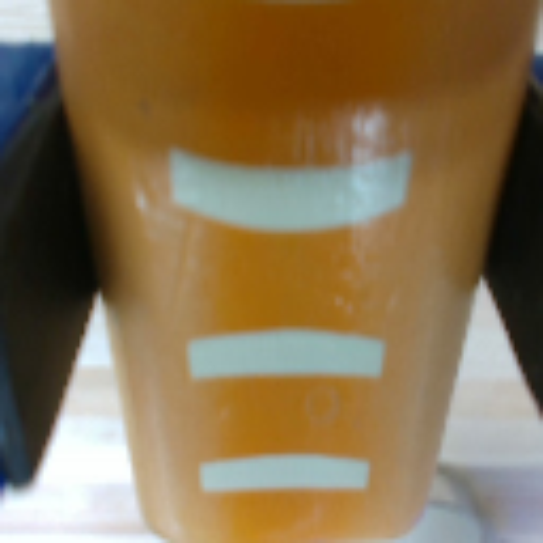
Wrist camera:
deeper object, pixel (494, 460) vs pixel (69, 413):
pixel (494, 460)
